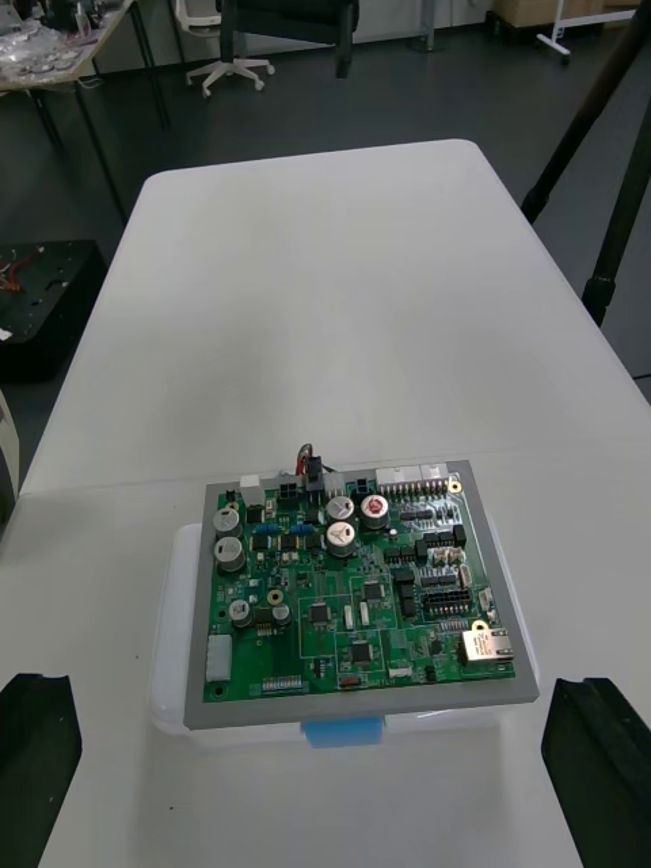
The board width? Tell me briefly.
Around 17.0 centimetres, I'd say.
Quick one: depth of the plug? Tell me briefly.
Depth: 36.8 centimetres.
